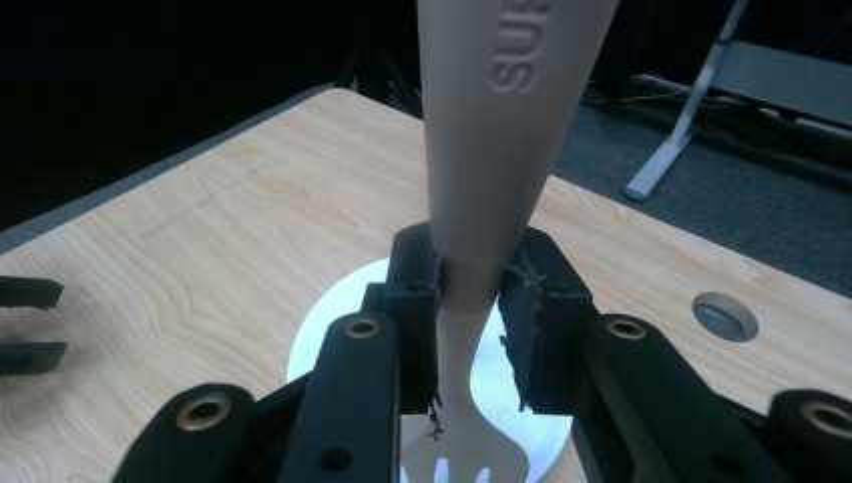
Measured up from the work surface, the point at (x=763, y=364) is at 0cm.
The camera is 30cm above the work surface.
